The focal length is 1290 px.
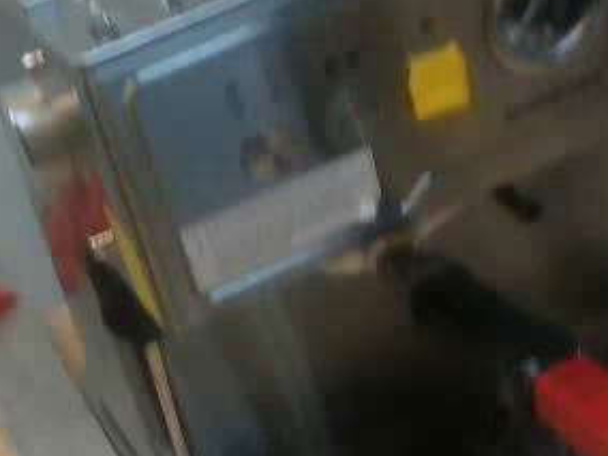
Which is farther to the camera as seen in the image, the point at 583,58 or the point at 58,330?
the point at 58,330

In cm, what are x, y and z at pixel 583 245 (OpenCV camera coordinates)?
(13.3, 0.9, 63.5)

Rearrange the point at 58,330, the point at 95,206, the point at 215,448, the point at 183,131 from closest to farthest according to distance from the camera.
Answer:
the point at 183,131
the point at 95,206
the point at 215,448
the point at 58,330

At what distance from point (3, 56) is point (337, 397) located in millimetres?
222

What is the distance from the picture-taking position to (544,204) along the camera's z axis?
24.27 inches

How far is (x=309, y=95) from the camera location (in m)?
0.41

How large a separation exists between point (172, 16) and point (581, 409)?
172 mm

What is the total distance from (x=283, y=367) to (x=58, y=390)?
0.20 meters

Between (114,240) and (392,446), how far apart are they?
224 mm

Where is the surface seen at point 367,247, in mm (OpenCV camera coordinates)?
(21, 7, 445)

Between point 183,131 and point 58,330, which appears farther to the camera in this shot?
point 58,330

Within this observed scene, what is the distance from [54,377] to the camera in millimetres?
743

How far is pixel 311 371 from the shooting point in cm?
59.4

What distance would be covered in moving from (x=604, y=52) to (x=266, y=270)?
13.6 cm

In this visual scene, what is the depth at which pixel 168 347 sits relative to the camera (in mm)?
554

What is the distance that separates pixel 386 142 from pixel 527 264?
8.44 inches

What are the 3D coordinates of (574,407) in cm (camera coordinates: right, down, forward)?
(8.3, 5.6, 40.6)

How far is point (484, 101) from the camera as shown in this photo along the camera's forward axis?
441mm

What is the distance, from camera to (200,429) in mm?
579

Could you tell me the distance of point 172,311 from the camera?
16.70 inches

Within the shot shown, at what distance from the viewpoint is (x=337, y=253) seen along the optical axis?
0.44m

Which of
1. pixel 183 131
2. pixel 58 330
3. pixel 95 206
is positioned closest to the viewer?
pixel 183 131

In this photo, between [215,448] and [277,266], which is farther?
[215,448]
